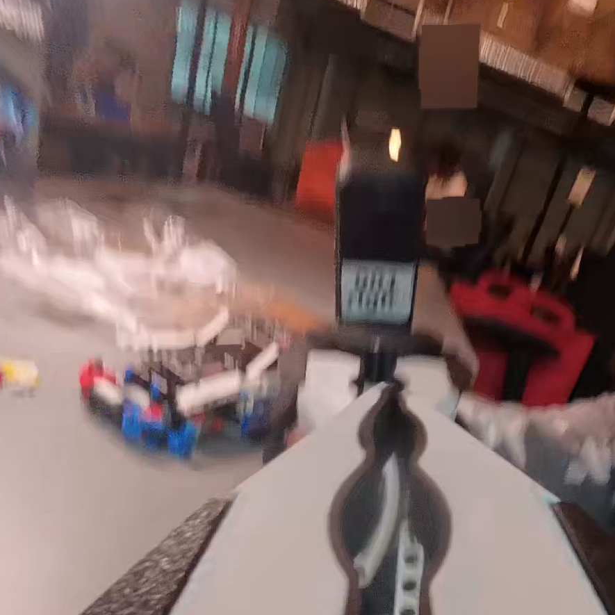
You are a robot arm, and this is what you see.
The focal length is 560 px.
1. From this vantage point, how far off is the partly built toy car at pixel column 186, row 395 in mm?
About 420 millimetres.
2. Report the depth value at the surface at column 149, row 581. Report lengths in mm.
The depth is 78 millimetres.
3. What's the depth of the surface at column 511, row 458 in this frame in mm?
Around 379 millimetres.
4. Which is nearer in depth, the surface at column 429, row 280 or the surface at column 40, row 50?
Closer: the surface at column 40, row 50
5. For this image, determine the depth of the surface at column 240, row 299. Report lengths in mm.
The surface at column 240, row 299 sits about 681 millimetres away.
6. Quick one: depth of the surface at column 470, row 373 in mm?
257 millimetres.
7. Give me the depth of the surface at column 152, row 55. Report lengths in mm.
The depth is 3902 millimetres.
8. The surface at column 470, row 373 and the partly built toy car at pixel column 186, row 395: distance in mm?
approx 232 millimetres
